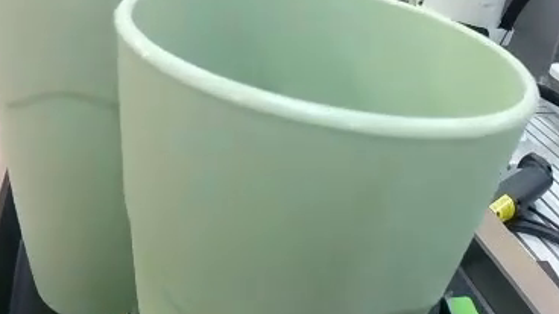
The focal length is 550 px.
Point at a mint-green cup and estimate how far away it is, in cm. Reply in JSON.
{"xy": [321, 134], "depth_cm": 7.2}
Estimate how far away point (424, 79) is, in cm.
13.6
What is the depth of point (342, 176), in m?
0.075
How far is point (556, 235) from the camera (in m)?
0.594
